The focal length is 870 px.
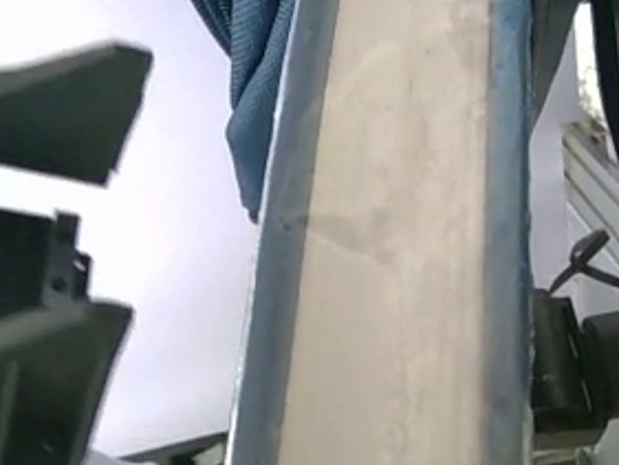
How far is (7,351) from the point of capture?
0.786 feet

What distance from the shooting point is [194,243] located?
0.760 m

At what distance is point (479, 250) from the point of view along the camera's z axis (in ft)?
0.277

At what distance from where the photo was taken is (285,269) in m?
0.087

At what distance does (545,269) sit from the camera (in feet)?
2.557

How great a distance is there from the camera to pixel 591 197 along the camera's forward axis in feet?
2.240

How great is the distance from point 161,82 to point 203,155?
0.065 m

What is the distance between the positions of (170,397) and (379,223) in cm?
74.4

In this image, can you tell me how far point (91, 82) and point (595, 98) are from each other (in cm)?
44.9

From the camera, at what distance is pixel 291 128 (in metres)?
0.096

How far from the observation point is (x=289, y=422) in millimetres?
80

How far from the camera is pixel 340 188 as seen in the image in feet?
0.297

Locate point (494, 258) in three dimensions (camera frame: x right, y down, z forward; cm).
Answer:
(1.8, 0.3, 8.4)

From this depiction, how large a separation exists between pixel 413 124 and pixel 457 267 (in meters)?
0.018

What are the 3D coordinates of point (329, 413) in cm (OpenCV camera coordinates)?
(0.2, 1.7, 8.0)

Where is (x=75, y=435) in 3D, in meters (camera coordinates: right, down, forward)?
(-0.072, 0.064, 0.279)
